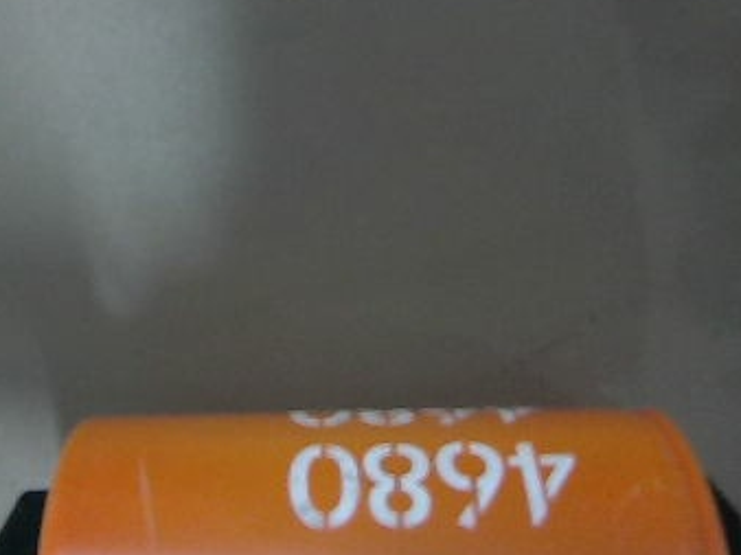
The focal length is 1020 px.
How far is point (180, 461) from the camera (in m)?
0.126
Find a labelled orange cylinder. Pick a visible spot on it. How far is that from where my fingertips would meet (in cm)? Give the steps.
Where the fingertips would meet: pixel (354, 511), depth ~ 16.0 cm
Labelled orange cylinder: pixel (349, 538), depth ~ 11.7 cm
Forward = object depth - fingertip depth = 11.7 - 16.0 = -4.3 cm
Right of the fingertips ~ -0.4 cm
Down from the fingertips ~ -1.2 cm
Total distance = sqrt(forward**2 + right**2 + down**2) = sqrt((-4.3)**2 + (-0.4)**2 + (-1.2)**2) = 4.5 cm
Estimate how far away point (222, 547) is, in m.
0.117
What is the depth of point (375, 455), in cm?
12.4
